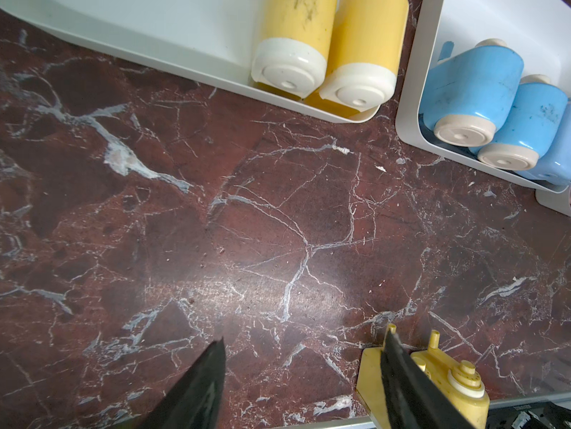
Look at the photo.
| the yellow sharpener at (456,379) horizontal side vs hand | right |
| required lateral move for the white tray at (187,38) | left |
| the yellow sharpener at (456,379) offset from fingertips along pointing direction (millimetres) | 85 |
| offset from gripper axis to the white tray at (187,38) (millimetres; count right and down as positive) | [-94, -119] |
